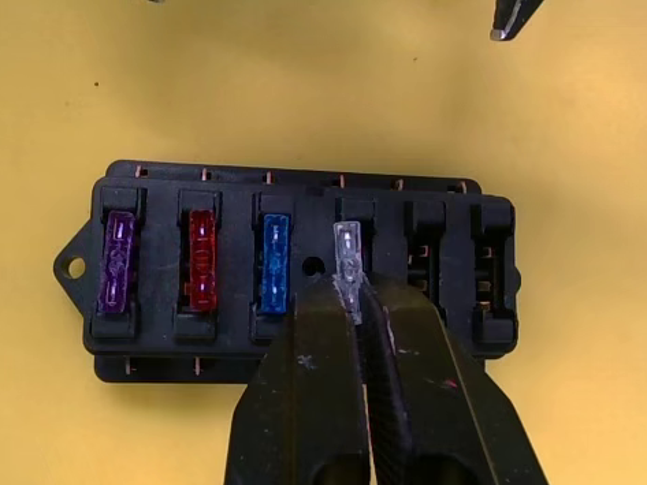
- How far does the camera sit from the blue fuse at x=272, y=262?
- approx. 106 mm
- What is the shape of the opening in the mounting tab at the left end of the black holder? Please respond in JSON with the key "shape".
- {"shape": "round"}
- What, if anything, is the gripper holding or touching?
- The gripper is holding a clear, whitish fuse between its jaws.
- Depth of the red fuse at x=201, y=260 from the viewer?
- approx. 103 mm
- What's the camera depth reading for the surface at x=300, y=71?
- approx. 141 mm
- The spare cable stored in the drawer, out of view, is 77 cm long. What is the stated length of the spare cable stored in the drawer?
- 77 cm
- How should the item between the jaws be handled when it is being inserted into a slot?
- Align it, then press gently and straight.
